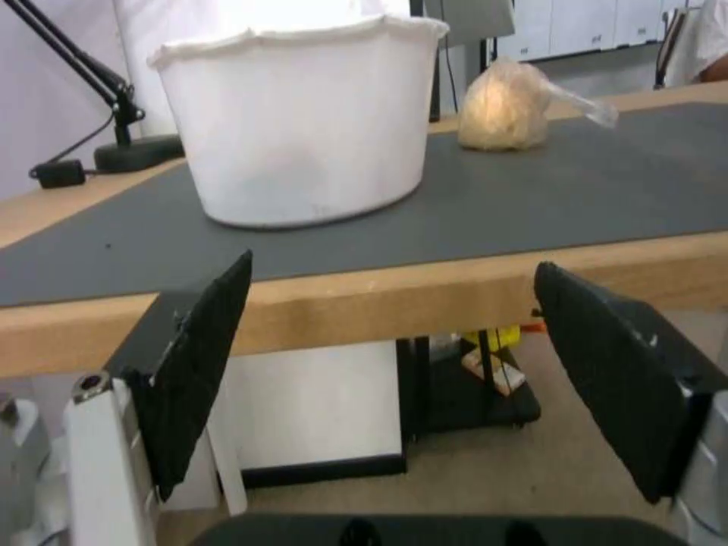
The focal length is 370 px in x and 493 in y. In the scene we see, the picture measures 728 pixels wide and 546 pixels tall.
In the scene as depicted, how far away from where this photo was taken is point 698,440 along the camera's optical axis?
0.07 meters

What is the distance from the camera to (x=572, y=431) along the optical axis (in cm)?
115.2

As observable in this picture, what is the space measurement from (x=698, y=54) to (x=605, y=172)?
2.13m

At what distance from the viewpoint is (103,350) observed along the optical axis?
19.3 cm

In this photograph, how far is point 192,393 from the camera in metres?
0.10

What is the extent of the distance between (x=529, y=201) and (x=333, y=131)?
14.2 cm

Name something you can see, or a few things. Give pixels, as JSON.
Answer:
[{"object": "clear knotted bag", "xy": [500, 107]}]

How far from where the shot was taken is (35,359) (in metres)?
0.20

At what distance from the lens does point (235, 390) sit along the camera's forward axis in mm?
1029

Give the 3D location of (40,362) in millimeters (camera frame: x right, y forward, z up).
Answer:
(-176, 196, -36)

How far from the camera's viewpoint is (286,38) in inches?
7.89

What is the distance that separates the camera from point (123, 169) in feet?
1.93

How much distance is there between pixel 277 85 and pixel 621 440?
0.20 m

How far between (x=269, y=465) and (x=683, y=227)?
1.11m

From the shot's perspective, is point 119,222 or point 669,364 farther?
point 119,222

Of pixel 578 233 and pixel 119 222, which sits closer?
pixel 578 233

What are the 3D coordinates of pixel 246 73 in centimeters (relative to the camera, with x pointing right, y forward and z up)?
(-6.7, 20.9, 8.7)

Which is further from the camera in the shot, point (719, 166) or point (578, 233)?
point (719, 166)
